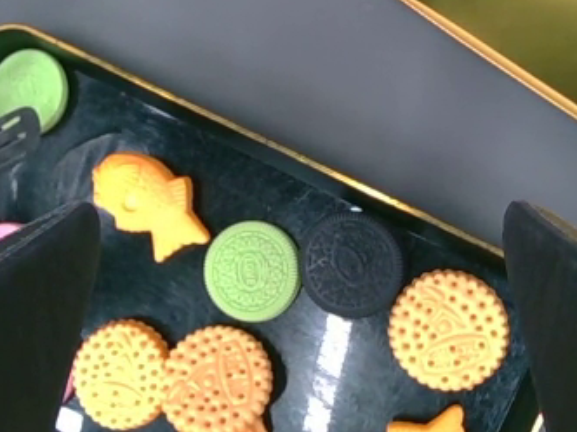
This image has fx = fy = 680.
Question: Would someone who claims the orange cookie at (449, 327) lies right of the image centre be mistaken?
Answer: no

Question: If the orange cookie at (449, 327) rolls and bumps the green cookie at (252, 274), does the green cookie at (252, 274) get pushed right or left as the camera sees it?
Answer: left

